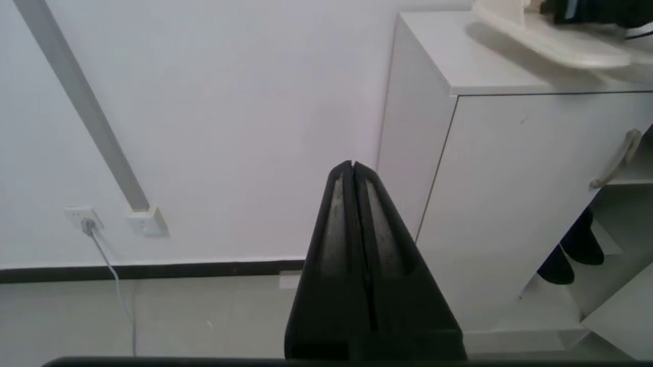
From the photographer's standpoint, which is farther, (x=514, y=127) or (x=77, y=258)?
(x=77, y=258)

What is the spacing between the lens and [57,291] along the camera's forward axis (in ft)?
2.58

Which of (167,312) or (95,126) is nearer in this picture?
(95,126)

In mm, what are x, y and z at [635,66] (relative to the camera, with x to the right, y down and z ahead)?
(269, -104, 285)

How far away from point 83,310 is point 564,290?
1.07m

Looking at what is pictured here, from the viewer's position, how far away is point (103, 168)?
0.59m

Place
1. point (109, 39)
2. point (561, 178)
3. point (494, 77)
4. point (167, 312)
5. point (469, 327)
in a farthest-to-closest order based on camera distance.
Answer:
1. point (167, 312)
2. point (469, 327)
3. point (109, 39)
4. point (561, 178)
5. point (494, 77)

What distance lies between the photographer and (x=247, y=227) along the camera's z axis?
0.72 meters

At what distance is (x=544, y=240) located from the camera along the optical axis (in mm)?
434

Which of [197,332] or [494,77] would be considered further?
[197,332]

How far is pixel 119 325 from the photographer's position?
741mm

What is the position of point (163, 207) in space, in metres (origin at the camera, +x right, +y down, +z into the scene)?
(-0.324, 0.041, 0.664)

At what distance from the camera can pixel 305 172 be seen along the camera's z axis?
626 mm

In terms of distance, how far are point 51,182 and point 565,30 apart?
0.81m

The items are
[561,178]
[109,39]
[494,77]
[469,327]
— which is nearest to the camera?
[494,77]

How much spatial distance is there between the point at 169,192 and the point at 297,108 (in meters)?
0.31

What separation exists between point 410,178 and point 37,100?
569mm

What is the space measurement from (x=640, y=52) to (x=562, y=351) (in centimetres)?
72.1

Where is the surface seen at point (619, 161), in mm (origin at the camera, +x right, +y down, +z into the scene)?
(306, -26, 340)

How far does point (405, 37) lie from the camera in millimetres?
404

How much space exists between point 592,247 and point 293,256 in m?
0.58

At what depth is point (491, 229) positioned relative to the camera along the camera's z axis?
40.8 cm

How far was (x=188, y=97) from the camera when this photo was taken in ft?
1.69
